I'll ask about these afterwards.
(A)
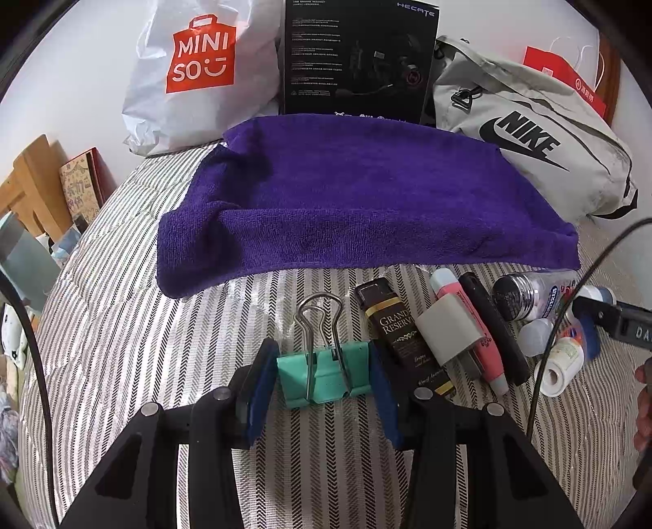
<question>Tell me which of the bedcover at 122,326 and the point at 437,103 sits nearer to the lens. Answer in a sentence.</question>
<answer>Of the point at 437,103 and the bedcover at 122,326, the one nearer the lens is the bedcover at 122,326.</answer>
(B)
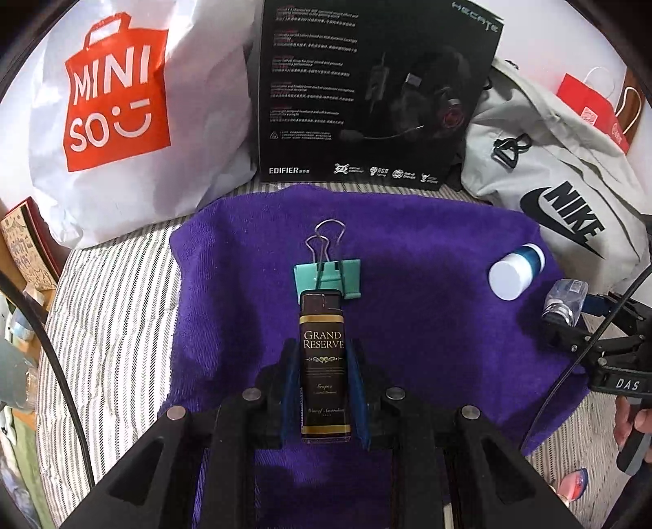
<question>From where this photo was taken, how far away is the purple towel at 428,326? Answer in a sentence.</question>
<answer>The purple towel at 428,326 is at a depth of 0.162 meters.</answer>
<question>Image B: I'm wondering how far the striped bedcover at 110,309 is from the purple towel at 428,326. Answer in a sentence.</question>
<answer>distance from the purple towel at 428,326 to the striped bedcover at 110,309 is roughly 0.242 meters</answer>
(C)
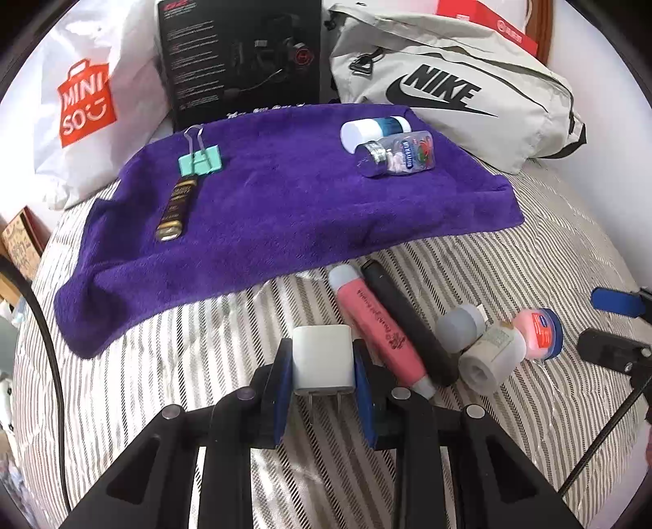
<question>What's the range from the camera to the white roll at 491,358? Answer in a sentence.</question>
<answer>Along the camera's viewing axis, the white roll at 491,358 is 0.096 meters out.</answer>
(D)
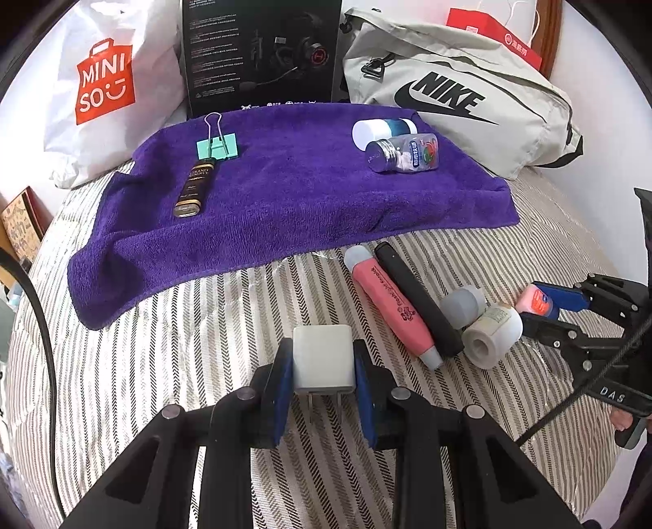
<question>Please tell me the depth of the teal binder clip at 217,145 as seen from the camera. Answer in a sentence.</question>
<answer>The depth of the teal binder clip at 217,145 is 0.211 meters.</answer>
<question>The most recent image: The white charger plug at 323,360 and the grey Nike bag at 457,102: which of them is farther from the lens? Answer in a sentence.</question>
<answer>As for the white charger plug at 323,360 and the grey Nike bag at 457,102, the farther away is the grey Nike bag.</answer>
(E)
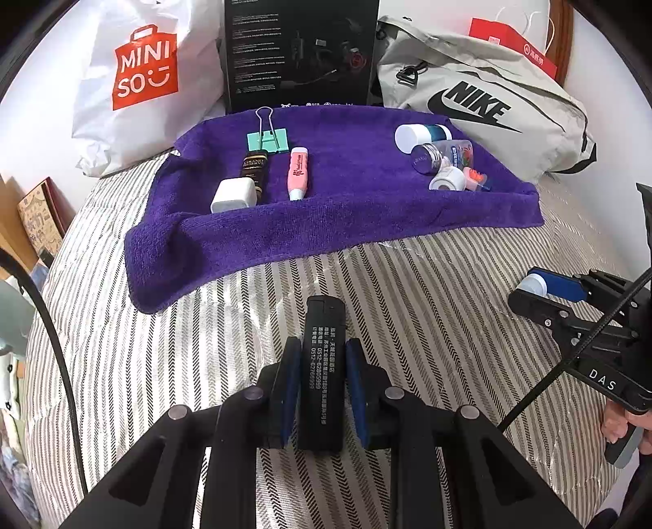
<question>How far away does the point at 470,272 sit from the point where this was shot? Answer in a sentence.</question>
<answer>In camera coordinates, the point at 470,272 has a depth of 0.161 meters.</answer>
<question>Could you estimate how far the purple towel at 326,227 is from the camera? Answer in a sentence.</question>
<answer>In camera coordinates, the purple towel at 326,227 has a depth of 0.148 meters.</answer>
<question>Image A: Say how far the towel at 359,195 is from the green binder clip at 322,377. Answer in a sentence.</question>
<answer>Taking depth into account, the towel at 359,195 and the green binder clip at 322,377 are 0.153 meters apart.</answer>
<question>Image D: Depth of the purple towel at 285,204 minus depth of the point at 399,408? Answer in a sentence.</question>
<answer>Along the optical axis, the purple towel at 285,204 lies beyond the point at 399,408 by 0.064 meters.</answer>
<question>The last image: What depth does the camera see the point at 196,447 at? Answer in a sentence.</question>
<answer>Looking through the camera, the point at 196,447 is about 0.061 meters away.</answer>
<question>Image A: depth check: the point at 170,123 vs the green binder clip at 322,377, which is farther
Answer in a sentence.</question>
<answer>Between the point at 170,123 and the green binder clip at 322,377, the object deeper in the scene is the point at 170,123.</answer>
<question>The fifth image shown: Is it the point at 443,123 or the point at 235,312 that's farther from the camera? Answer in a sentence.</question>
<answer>Of the two, the point at 443,123 and the point at 235,312, the farther is the point at 443,123.</answer>
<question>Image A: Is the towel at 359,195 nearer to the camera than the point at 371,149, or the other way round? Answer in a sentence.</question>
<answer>Of the point at 371,149 and the towel at 359,195, the shallower in depth is the towel at 359,195.</answer>
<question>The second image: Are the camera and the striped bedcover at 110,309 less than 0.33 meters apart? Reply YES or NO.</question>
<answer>YES</answer>
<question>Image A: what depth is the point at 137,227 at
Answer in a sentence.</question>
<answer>The estimated depth of the point at 137,227 from the camera is 0.184 meters.</answer>
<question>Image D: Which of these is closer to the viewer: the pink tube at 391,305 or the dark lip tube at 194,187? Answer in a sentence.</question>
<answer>Checking the pink tube at 391,305 against the dark lip tube at 194,187, the one with less depth is the pink tube.</answer>
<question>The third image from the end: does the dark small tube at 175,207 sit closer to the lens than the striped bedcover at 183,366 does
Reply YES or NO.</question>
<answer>NO</answer>
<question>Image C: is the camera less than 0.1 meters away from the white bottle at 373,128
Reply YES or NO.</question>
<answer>NO</answer>
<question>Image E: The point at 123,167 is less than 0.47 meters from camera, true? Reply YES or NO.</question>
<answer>YES</answer>
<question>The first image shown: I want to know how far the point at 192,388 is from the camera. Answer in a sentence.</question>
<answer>Along the camera's viewing axis, the point at 192,388 is 0.109 meters out.</answer>
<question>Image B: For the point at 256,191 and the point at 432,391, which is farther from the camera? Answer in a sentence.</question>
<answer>Given the point at 256,191 and the point at 432,391, the farther one from the lens is the point at 256,191.</answer>
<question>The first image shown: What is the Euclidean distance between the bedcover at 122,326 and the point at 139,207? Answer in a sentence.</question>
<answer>Measured in 3D, the distance from the bedcover at 122,326 to the point at 139,207 is 0.146 meters.</answer>
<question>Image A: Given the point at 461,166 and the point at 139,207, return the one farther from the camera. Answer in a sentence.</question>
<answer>Between the point at 461,166 and the point at 139,207, the object deeper in the scene is the point at 461,166.</answer>
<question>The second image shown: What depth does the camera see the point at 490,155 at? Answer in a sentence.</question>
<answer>The photo places the point at 490,155 at a depth of 0.210 meters.</answer>
